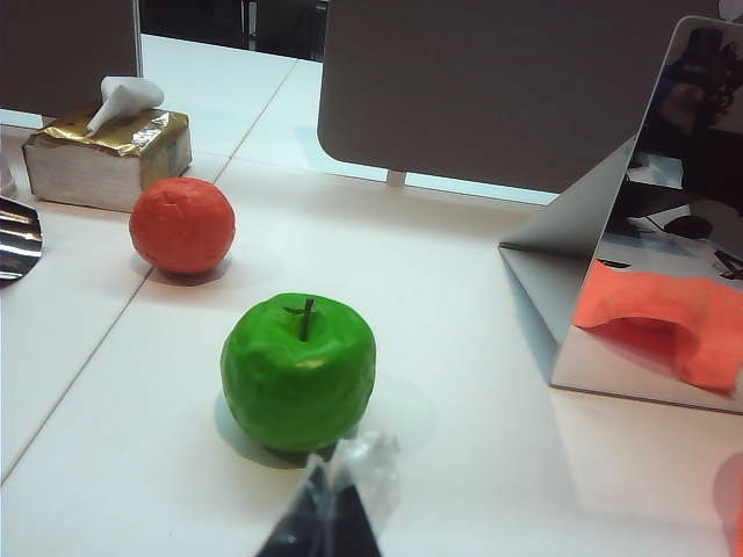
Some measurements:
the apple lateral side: Left
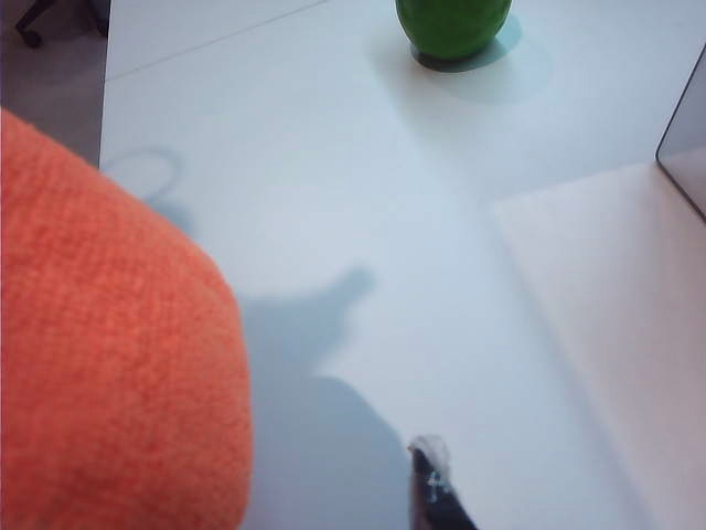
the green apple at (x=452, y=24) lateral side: Right
